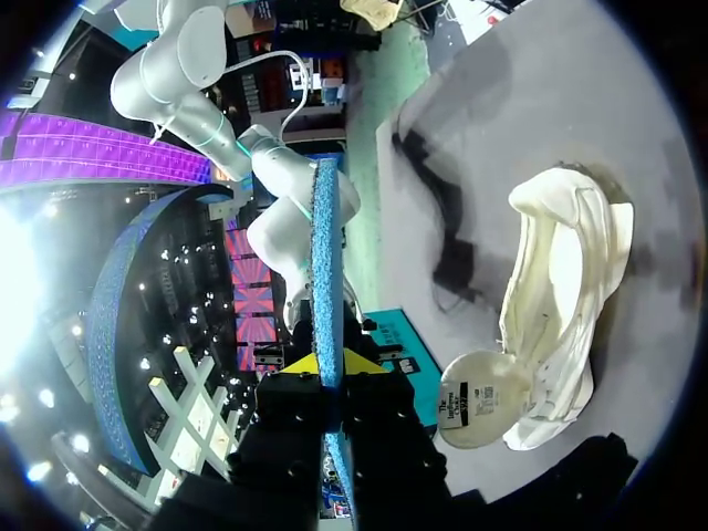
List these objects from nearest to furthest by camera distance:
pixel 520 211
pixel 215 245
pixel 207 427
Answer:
1. pixel 520 211
2. pixel 207 427
3. pixel 215 245

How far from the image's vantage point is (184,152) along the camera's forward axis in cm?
457.8

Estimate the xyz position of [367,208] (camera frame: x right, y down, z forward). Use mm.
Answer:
(406, -1025, 4191)

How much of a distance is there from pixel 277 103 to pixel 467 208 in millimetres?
6295

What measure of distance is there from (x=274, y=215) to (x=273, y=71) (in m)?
6.181

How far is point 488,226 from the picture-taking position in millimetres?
288

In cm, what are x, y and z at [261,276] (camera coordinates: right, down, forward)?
(-249.0, 33.8, 665.1)

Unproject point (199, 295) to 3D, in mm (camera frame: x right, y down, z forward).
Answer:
(-4056, 871, 5579)

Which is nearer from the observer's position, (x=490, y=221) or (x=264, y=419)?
(x=264, y=419)

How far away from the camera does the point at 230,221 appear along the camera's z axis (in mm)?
6279

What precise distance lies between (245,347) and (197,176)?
18.128 ft

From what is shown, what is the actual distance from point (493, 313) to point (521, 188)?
0.796 feet

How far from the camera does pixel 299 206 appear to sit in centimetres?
31.6

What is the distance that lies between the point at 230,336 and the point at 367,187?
6.144 m

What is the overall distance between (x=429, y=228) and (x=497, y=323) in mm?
266

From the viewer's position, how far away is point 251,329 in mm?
6942

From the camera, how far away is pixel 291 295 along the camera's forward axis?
0.986 feet

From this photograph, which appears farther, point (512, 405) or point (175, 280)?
point (175, 280)

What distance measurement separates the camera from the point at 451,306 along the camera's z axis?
0.414 m

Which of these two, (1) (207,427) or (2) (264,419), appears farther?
(1) (207,427)

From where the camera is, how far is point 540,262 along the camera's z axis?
14.8 centimetres

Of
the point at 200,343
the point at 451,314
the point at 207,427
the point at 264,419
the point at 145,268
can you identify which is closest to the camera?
the point at 264,419

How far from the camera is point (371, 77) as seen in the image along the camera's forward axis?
2712 millimetres
